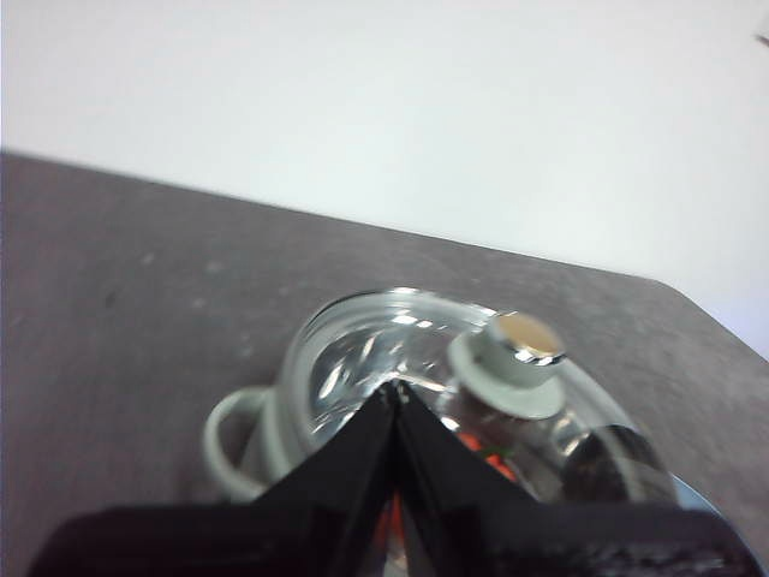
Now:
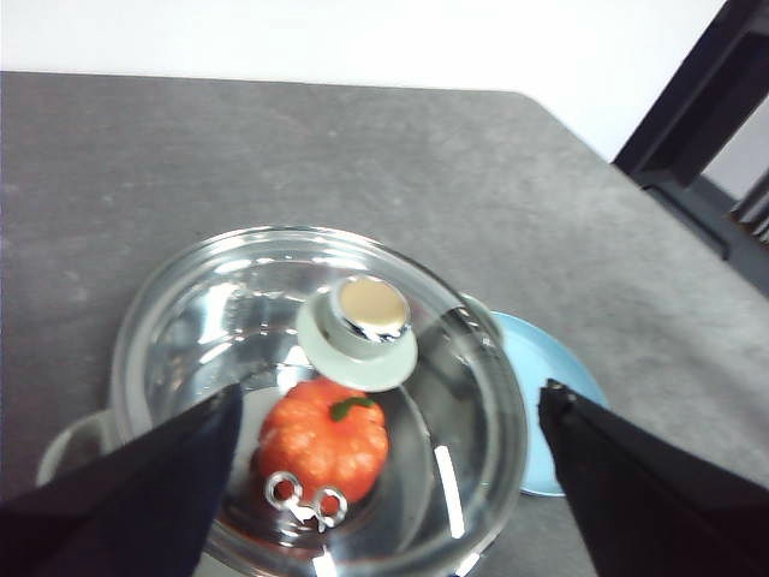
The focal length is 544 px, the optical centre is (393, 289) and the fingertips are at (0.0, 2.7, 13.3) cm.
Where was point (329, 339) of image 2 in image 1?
[482, 362]
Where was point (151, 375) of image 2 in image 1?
[312, 382]
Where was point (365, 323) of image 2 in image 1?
[520, 346]
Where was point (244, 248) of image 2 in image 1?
[408, 306]
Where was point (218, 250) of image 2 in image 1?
[385, 303]
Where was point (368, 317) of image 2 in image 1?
[523, 342]
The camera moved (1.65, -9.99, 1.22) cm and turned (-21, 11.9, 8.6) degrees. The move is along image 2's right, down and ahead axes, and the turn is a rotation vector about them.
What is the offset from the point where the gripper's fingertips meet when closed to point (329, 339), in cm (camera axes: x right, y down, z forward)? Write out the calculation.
In image 1: (482, 362)
Lens distortion: small
Corrected for the turn = (482, 362) rotated by (21, -11.9, -8.6) degrees = (363, 154)
Disparity in y = 154 - 339 = -185 px
Pixels from centre = 154 - 289 = -135 px
Depth = (focal length * move down - pixels from centre * move ahead) / disparity = (544 * (-9.99) - (-135) * 1.22) / (-185) = (-5434.56 - (-164.7)) / (-185) = -5269.86 / (-185) = 28.5 cm
Right of the camera = (x - centre x) * depth / focal length = (329 - 393) * 28.5 / 544 = -3.4 cm
Down from the camera = (y - centre y) * depth / focal length = (339 - 289) * 28.5 / 544 = 2.6 cm
Offset = (right, down, depth) - fingertips = (-3.4, 2.6, 28.5) - (0.0, 2.7, 13.3) = (-3.4, -0.1, 15.2) cm
Between the fingers? no
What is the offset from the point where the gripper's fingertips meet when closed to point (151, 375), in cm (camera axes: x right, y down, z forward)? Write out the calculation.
In image 1: (312, 382)
Lens distortion: small
Corrected for the turn = (312, 382) rotated by (21, -11.9, -8.6) degrees = (191, 201)
Disparity in y = 201 - 375 = -174 px
Pixels from centre = 201 - 289 = -88 px
Depth = (focal length * move down - pixels from centre * move ahead) / disparity = (544 * (-9.99) - (-88) * 1.22) / (-174) = (-5434.56 - (-107.36)) / (-174) = -5327.2 / (-174) = 30.6 cm
Right of the camera = (x - centre x) * depth / focal length = (151 - 393) * 30.6 / 544 = -13.6 cm
Down from the camera = (y - centre y) * depth / focal length = (375 - 289) * 30.6 / 544 = 4.8 cm
Offset = (right, down, depth) - fingertips = (-13.6, 4.8, 30.6) - (0.0, 2.7, 13.3) = (-13.6, 2.1, 17.3) cm
Between the fingers? no
